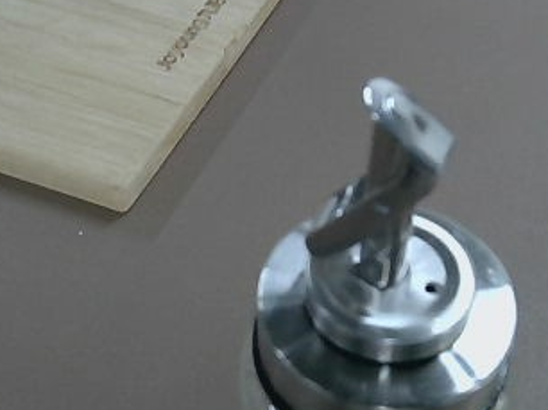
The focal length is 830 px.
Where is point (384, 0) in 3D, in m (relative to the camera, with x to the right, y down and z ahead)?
(0.067, -0.124, 0.511)

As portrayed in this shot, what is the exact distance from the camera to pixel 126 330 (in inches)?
13.68

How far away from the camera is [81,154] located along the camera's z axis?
39.7cm

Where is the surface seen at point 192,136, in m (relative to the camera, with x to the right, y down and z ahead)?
(-0.041, -0.034, 0.429)

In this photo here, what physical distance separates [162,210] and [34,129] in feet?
0.24

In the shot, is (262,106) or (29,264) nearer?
(29,264)

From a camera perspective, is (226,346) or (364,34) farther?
(364,34)

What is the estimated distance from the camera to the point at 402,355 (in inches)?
5.66

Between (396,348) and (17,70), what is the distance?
0.35 meters

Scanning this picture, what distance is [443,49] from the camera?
47.8cm

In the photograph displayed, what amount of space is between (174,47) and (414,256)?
324 millimetres

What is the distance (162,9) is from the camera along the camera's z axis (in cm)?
47.6

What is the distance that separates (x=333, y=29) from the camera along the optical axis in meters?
0.49

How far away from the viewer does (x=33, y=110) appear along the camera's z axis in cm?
41.9

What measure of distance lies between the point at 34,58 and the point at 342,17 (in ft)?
0.58

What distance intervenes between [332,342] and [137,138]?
10.80 inches

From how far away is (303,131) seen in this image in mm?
431

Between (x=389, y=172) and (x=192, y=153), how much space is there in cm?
29.9

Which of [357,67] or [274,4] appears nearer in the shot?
[357,67]

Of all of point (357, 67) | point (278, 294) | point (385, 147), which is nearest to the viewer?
point (385, 147)

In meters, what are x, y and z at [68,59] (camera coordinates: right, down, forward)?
(-0.107, -0.075, 0.446)

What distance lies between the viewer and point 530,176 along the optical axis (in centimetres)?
40.9

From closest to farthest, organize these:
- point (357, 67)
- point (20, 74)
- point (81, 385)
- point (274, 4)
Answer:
point (81, 385)
point (20, 74)
point (357, 67)
point (274, 4)
